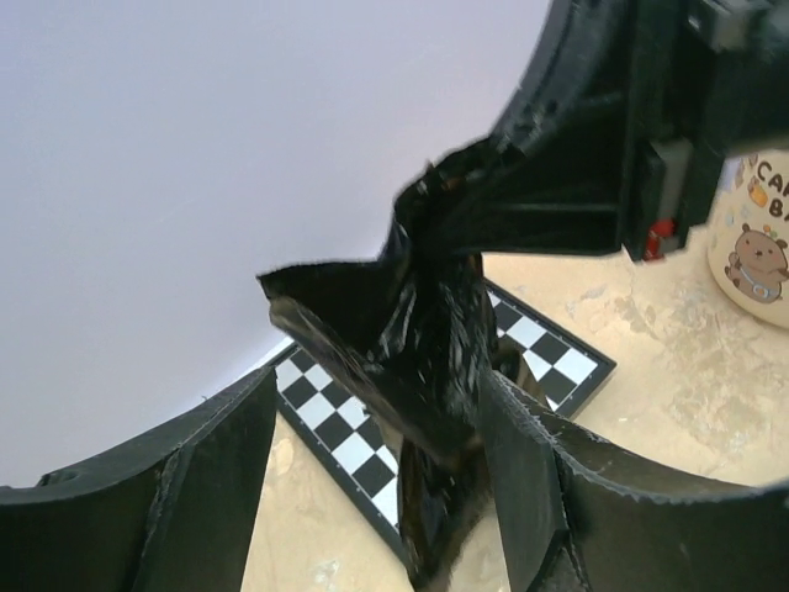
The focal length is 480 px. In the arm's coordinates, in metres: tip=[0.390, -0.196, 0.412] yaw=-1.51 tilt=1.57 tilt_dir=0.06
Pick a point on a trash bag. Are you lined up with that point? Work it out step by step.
Trash bag: pixel (398, 326)
Where the gripper would land if lowered straight down: (381, 392)
Error right in the image ≈ 0.004 m
Error up in the image ≈ 0.033 m
Image right, in the arm's axes = (cos(yaw), sin(yaw)) = (cos(-1.51), sin(-1.51)) = (0.061, -0.998)
Image up, in the arm's axes = (-sin(yaw), cos(yaw)) = (0.998, 0.061)
Move = error right × image right + error up × image up = 0.004 × (0.061, -0.998) + 0.033 × (0.998, 0.061) = (0.033, -0.002) m
New position = tip + move = (0.390, -0.196) + (0.033, -0.002) = (0.423, -0.198) m
Distance to move = √(0.033² + (-0.002)²) = 0.033 m
Lined up (within 0.02 m)? 0.033 ≥ 0.02, so no
